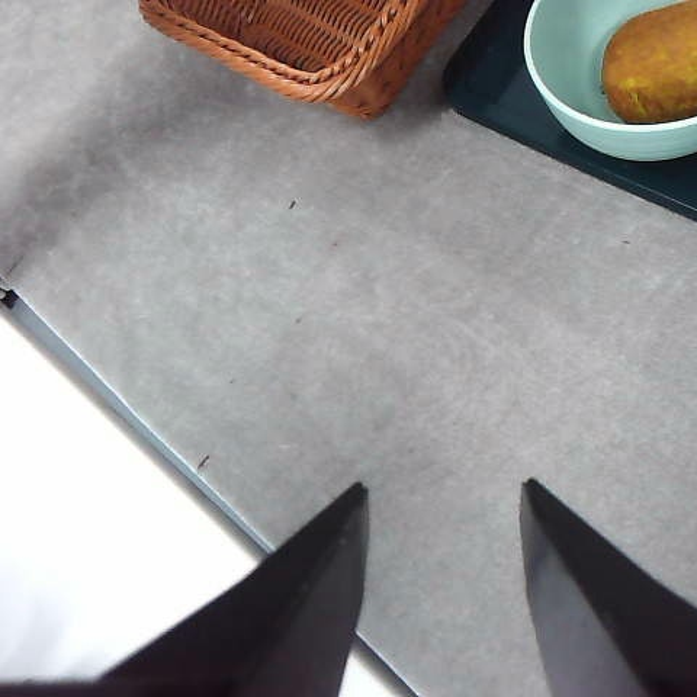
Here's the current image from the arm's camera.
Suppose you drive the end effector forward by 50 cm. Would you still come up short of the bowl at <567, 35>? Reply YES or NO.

NO

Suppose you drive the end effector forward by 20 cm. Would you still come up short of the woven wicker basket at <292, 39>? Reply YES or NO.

YES

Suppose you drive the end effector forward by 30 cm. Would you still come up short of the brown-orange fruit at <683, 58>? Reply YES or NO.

NO

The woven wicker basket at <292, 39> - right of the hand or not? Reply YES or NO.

NO

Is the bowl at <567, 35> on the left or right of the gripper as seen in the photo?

right

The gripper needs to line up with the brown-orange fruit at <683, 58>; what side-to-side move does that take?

right 10.8 cm

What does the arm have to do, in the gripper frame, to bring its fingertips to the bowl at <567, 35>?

right 6.3 cm; up 9.9 cm; forward 26.4 cm

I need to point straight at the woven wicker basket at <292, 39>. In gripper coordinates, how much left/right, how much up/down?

left 9.7 cm; up 10.3 cm

